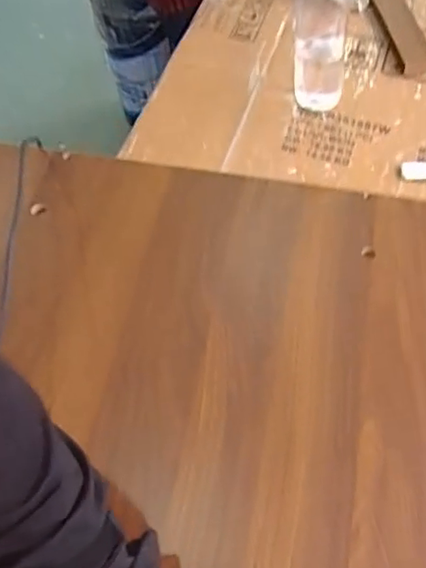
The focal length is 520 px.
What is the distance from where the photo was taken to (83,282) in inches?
20.66

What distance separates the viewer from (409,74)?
693 millimetres

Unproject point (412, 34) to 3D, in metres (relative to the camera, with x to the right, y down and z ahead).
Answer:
(0.261, -0.307, 0.732)

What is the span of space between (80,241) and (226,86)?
293mm

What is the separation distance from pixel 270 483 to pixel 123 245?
28.1 centimetres

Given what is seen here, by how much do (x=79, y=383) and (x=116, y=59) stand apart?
1.433 metres

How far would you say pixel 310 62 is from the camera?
654mm

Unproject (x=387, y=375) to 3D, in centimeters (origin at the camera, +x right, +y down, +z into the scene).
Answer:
(15.5, 8.1, 44.4)

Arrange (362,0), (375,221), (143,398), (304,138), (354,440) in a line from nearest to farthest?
(354,440)
(143,398)
(375,221)
(304,138)
(362,0)

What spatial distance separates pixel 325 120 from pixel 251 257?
24.0cm

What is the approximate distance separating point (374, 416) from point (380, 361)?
0.192ft

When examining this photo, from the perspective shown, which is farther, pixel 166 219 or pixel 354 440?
pixel 166 219

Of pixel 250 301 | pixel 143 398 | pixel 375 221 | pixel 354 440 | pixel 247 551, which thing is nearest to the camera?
pixel 247 551

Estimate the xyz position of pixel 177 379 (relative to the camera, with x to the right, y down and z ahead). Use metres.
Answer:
(-0.030, 0.085, 0.452)

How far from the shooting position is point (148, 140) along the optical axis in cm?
65.9

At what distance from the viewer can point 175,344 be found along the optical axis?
1.563 feet

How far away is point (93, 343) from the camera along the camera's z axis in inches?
19.15

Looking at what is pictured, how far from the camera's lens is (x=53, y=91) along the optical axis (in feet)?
7.139

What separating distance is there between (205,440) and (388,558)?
0.555 ft

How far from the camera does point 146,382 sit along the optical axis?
45.5 centimetres

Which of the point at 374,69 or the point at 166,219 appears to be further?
the point at 374,69

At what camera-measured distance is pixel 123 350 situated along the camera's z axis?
0.478 metres

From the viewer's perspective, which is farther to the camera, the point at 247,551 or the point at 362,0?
the point at 362,0
